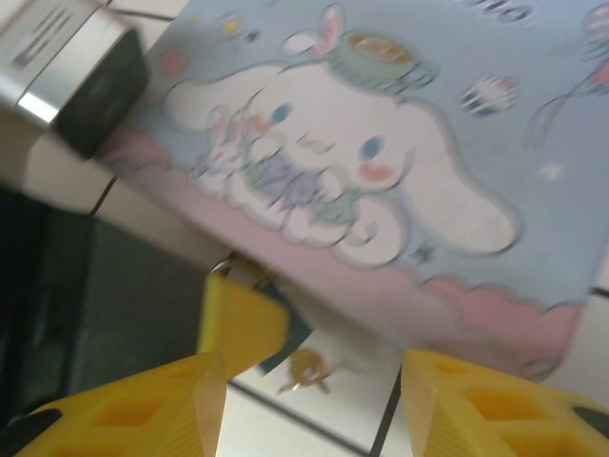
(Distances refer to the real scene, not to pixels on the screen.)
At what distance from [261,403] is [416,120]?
137 mm

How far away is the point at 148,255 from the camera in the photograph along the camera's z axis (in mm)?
105

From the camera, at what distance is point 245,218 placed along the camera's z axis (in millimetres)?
121

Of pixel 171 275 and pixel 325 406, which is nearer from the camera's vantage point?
pixel 171 275

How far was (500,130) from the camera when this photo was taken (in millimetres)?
112

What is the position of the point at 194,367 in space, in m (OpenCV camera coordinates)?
(-0.024, 0.029, 0.081)

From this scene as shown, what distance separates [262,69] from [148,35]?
18.7 cm

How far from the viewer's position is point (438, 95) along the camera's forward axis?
0.395ft

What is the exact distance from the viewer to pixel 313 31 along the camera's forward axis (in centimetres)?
13.9

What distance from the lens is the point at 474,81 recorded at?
0.119 m

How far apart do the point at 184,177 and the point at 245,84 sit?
42mm

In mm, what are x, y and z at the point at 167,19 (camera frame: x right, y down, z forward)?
(-101, -157, 275)

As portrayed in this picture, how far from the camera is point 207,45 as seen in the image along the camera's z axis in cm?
15.1

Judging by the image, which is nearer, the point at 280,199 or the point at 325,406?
the point at 280,199

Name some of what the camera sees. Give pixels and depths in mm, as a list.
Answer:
- padlock (303,367): 173 mm
- pastel blue cartoon tin (494,106): 115 mm

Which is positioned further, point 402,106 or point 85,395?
point 402,106

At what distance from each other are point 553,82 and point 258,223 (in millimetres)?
100

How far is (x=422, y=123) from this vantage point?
0.119 metres
